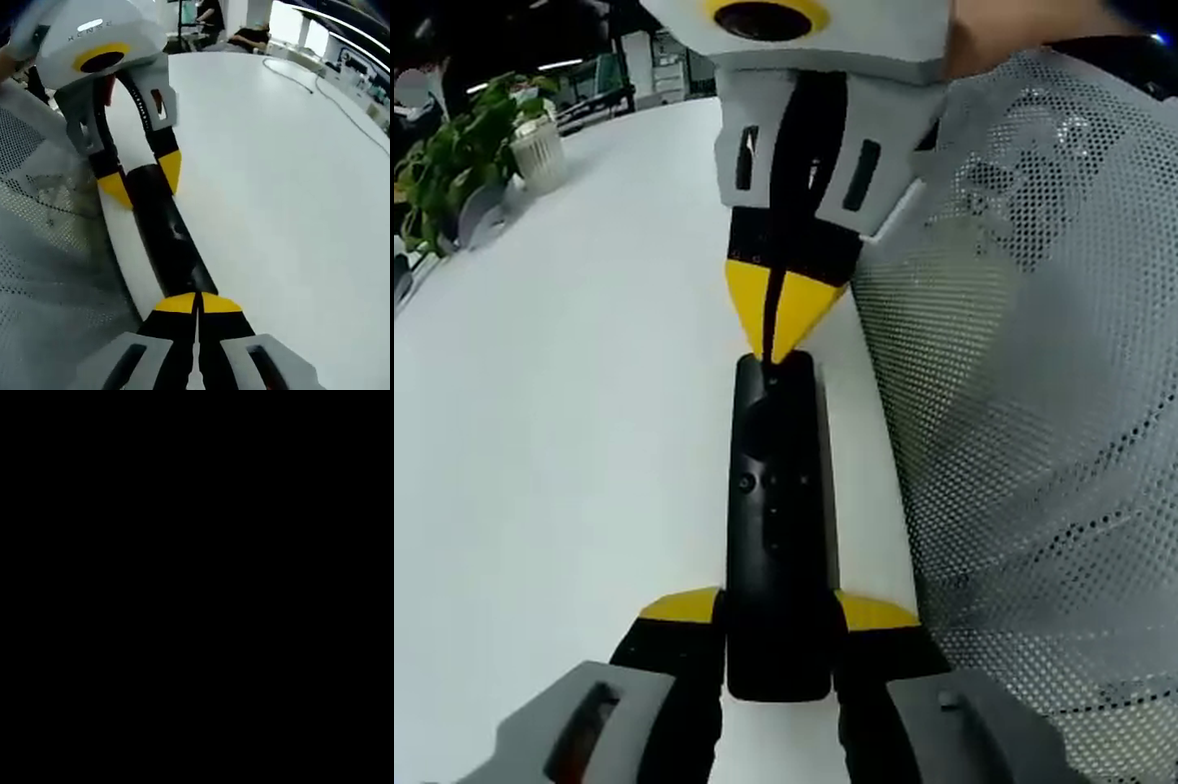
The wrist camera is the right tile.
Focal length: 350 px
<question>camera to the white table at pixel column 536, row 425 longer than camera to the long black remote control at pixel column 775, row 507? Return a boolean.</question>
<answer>true</answer>
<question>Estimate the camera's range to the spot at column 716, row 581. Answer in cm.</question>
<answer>Estimated at 12.2 centimetres.</answer>
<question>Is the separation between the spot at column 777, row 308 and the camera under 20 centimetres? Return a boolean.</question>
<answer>true</answer>
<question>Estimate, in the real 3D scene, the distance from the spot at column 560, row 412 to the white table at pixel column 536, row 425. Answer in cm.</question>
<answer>It's about 1.9 centimetres.</answer>
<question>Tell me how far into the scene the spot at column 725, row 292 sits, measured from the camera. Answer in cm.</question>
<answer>Depth: 21.6 centimetres.</answer>
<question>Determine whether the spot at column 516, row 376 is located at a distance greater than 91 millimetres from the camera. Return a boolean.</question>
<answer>true</answer>
